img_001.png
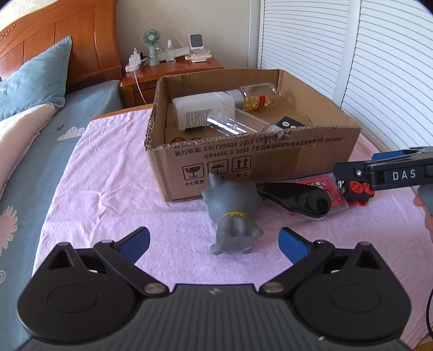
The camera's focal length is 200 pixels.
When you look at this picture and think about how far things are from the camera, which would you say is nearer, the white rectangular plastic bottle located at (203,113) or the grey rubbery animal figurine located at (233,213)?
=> the grey rubbery animal figurine
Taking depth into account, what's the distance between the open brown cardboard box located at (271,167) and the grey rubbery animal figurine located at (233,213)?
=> approximately 7.6 cm
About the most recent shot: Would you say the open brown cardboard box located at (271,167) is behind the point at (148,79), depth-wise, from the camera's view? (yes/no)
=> no
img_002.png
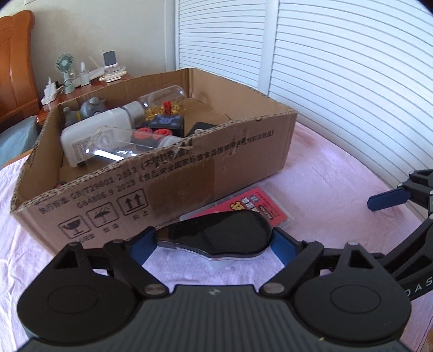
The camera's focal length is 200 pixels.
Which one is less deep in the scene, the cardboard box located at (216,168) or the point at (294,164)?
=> the cardboard box located at (216,168)
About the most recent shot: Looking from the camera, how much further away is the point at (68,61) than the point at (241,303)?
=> approximately 58.7 cm
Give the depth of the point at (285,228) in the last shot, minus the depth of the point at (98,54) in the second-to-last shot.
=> -59.2 cm
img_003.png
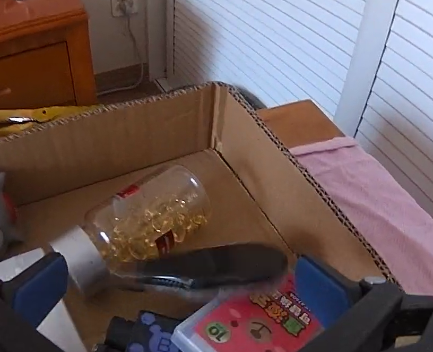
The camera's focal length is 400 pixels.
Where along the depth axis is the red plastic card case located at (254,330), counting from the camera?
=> approximately 17.8 cm
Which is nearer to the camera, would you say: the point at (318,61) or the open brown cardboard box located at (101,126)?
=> the open brown cardboard box located at (101,126)
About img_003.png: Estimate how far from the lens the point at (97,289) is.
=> approximately 20.8 cm
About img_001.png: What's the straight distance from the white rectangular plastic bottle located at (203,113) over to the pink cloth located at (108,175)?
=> approximately 16.0 cm
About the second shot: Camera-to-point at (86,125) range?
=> approximately 19.0 cm
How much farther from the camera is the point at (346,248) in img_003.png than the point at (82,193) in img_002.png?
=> 9.3 cm
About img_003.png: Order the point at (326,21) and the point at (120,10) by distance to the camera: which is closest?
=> the point at (326,21)
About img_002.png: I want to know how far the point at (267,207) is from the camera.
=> approximately 17.9 cm
